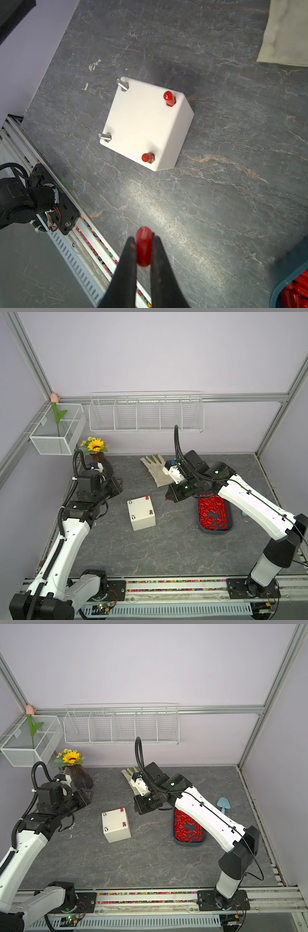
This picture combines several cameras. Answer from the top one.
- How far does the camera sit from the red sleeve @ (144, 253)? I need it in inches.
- 3.6in
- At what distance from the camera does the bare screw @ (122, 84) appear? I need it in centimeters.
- 25.7cm
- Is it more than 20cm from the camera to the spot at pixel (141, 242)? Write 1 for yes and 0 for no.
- 0
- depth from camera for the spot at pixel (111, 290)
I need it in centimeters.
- 6.6cm
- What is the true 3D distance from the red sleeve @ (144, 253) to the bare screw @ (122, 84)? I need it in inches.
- 8.9in
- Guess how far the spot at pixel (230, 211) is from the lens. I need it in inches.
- 12.3in
